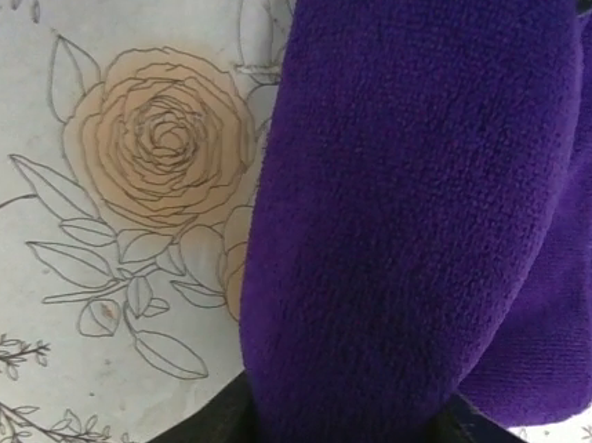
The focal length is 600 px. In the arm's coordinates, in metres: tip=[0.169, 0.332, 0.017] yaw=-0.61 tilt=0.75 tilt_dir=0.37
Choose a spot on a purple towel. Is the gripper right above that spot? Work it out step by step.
Purple towel: at (457, 95)
Spot straight below the gripper: (316, 360)
Error right in the picture ≈ 0.004 m
Error up in the picture ≈ 0.065 m
Picture right, in the arm's axes = (cos(yaw), sin(yaw)) = (cos(-0.61), sin(-0.61)) = (0.820, -0.573)
Picture up, in the arm's axes = (-sin(yaw), cos(yaw)) = (0.573, 0.820)
Move = error right × picture right + error up × picture up = 0.004 × (0.820, -0.573) + 0.065 × (0.573, 0.820) = (0.041, 0.051) m
Target = tip + move = (0.169, 0.332) + (0.041, 0.051) = (0.210, 0.383) m
Length of the move = √(0.041² + 0.051²) = 0.065 m
Lined up (within 0.02 m)? 0.065 ≥ 0.02, so no
